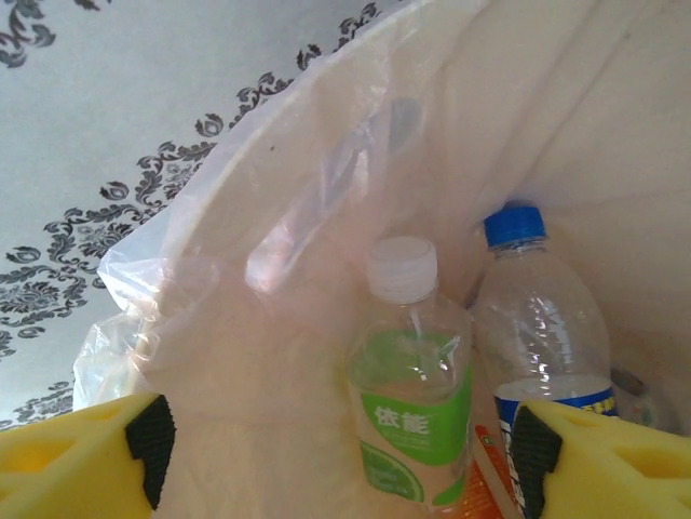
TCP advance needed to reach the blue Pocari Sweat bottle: 103 mm.
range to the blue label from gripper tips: 161 mm.
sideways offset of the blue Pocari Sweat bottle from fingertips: Right 100 mm.
